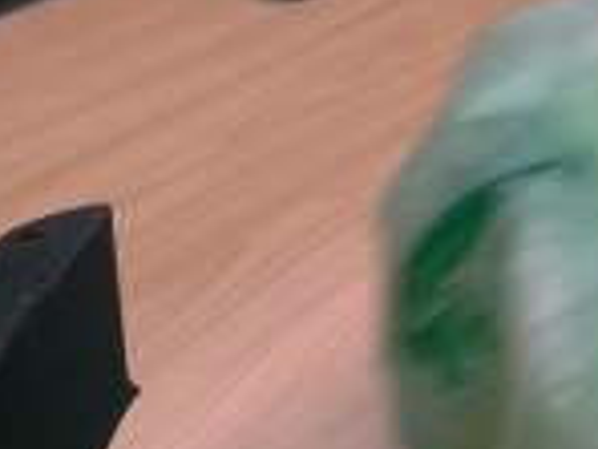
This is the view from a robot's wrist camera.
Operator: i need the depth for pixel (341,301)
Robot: 34.3cm
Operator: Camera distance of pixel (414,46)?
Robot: 47.7cm
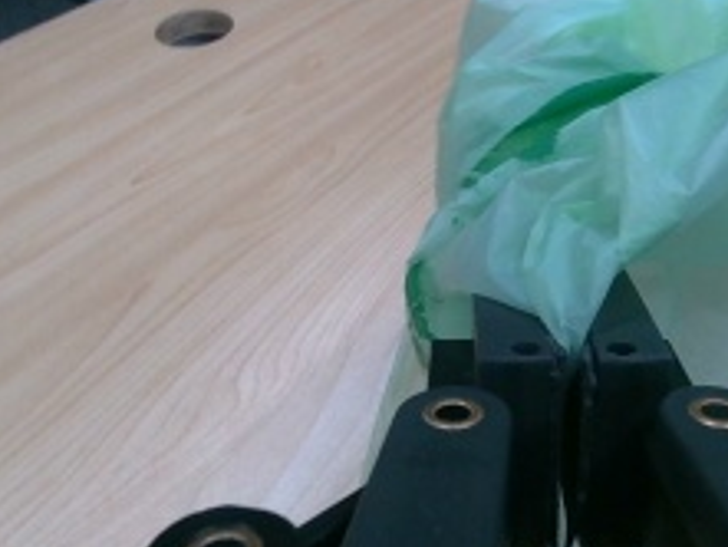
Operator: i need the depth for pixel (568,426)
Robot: 8.6cm
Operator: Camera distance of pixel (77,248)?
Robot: 35.7cm
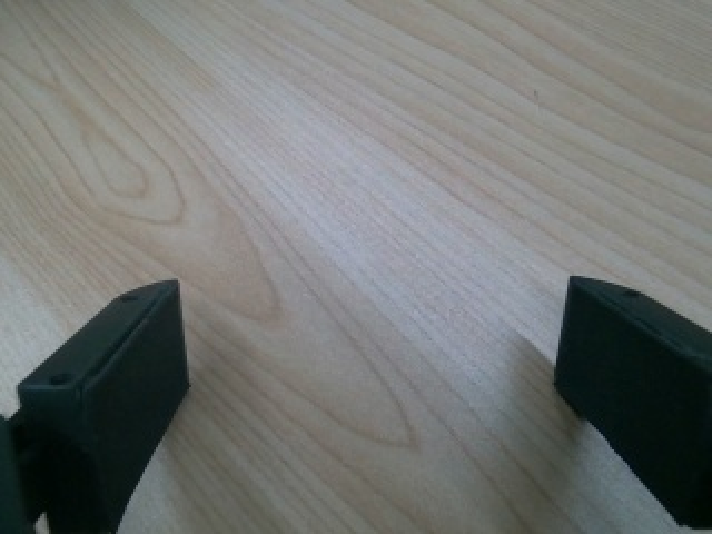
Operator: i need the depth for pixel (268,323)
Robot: 10.8cm
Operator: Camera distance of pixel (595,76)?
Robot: 15.3cm
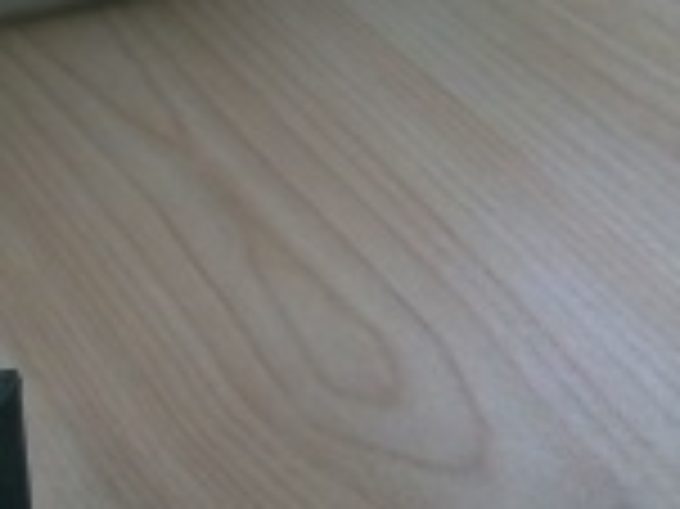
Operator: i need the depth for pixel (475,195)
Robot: 14.1cm
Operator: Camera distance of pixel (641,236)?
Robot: 13.5cm
